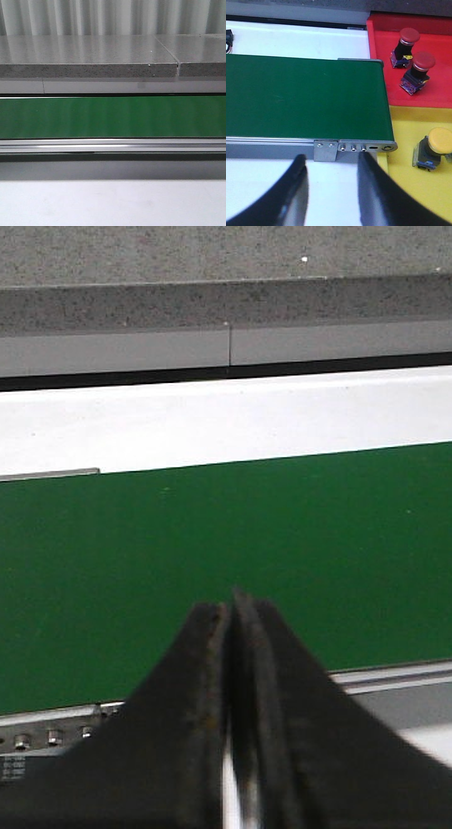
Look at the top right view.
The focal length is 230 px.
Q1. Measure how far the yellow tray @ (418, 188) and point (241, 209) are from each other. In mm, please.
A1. 254 mm

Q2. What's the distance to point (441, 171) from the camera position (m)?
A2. 0.373 m

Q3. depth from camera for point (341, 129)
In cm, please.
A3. 32.2 cm

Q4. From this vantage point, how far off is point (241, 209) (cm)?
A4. 31.9 cm

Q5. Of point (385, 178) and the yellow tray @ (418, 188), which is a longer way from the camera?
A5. The yellow tray @ (418, 188)

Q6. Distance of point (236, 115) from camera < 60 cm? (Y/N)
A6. Y

